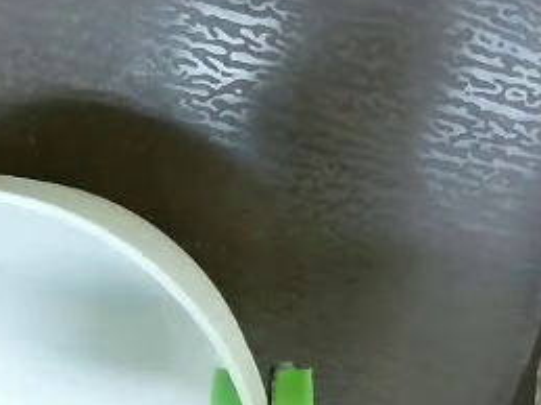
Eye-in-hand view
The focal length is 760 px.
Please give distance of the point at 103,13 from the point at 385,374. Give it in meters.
Close to 0.114 m.

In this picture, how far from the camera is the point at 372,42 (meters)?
The camera is 0.163 m from the point at 372,42.

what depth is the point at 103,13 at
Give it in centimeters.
16.4 cm, roughly.

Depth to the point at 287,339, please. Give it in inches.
Roughly 7.5 in.

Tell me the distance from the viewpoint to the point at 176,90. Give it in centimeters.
Its depth is about 16.9 cm.

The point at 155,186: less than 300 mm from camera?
Yes

